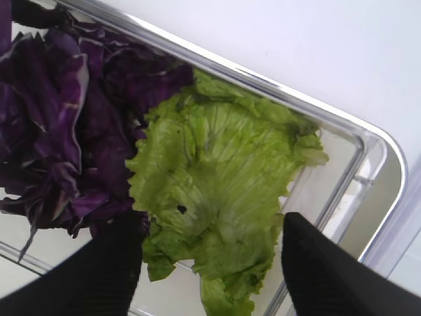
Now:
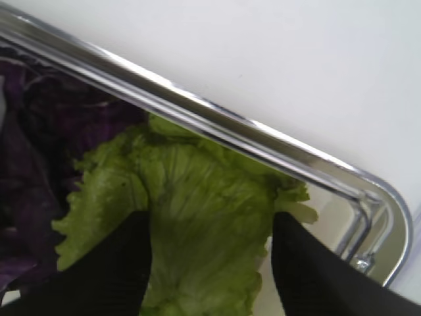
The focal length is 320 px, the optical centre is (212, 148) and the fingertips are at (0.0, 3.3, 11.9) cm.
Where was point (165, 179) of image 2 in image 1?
[209, 130]
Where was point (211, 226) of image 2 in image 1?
[245, 166]
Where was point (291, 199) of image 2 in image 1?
[308, 145]
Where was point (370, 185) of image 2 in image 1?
[370, 129]
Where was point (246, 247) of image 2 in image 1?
[272, 183]
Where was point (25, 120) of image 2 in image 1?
[104, 85]
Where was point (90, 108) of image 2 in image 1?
[152, 76]
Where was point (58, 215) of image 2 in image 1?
[129, 156]
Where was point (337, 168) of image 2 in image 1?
[345, 118]
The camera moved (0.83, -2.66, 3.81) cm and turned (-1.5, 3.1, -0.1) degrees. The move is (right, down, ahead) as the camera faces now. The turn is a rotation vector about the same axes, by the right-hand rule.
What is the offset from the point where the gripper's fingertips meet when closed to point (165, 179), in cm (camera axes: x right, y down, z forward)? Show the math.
Match in image 1: (209, 130)
Lens distortion: small
With the camera's turn undone = (209, 130) rotated by (1.5, -3.1, 0.1) degrees = (192, 122)
Disparity in y = 122 - 179 = -57 px
Pixels from centre = 122 - 148 = -26 px
Depth = (focal length * move down - pixels from centre * move ahead) / disparity = (320 * (-2.66) - (-26) * 3.81) / (-57) = (-851.2 - (-99.06)) / (-57) = -752.14 / (-57) = 13.2 cm
Right of the camera = (x - centre x) * depth / focal length = (165 - 212) * 13.2 / 320 = -1.9 cm
Down from the camera = (y - centre y) * depth / focal length = (179 - 148) * 13.2 / 320 = 1.3 cm
From the fingertips = (right, down, depth) - fingertips = (-1.9, 1.3, 13.2) - (0.0, 3.3, 11.9) = (-1.9, -2.0, 1.3) cm
Between the fingers? no
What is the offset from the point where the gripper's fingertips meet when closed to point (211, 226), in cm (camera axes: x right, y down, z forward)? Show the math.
Match in image 1: (245, 166)
Lens distortion: small
With the camera's turn undone = (245, 166) rotated by (1.5, -3.1, 0.1) degrees = (228, 158)
Disparity in y = 158 - 226 = -68 px
Pixels from centre = 158 - 148 = 10 px
Depth = (focal length * move down - pixels from centre * move ahead) / disparity = (320 * (-2.66) - 10 * 3.81) / (-68) = (-851.2 - 38.1) / (-68) = -889.3 / (-68) = 13.1 cm
Right of the camera = (x - centre x) * depth / focal length = (211 - 212) * 13.1 / 320 = 0.0 cm
Down from the camera = (y - centre y) * depth / focal length = (226 - 148) * 13.1 / 320 = 3.2 cm
From the fingertips = (right, down, depth) - fingertips = (0.0, 3.2, 13.1) - (0.0, 3.3, 11.9) = (0.0, -0.1, 1.2) cm
Between the fingers? maybe
